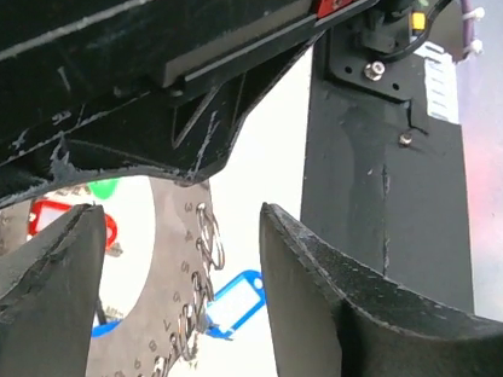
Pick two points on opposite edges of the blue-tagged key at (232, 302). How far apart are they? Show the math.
True size ≈ 2.3 cm
Edges: (220, 290), (248, 318)
Apparent size = √((248 - 220)² + (318 - 290)²) = 40 px
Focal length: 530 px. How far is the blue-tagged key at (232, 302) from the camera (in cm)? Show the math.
Depth = focal length × true size / apparent size = 530 × 2.3 / 40 = 30.5 cm
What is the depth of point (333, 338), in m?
0.07
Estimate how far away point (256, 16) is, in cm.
8.2
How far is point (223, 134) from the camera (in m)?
0.14
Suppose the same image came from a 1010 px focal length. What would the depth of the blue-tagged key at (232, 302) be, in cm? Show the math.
Depth = focal length × true size / apparent size = 1010 × 2.3 / 40 = 58.1 cm
